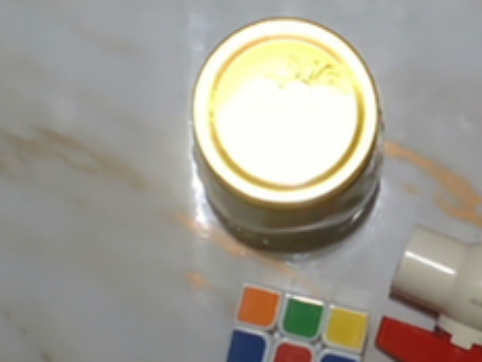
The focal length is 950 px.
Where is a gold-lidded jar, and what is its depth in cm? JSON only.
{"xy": [287, 116], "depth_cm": 35.8}
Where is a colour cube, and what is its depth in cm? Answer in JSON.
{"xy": [295, 344], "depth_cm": 38.6}
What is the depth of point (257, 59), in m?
0.35
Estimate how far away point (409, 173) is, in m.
0.45
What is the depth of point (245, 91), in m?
0.36
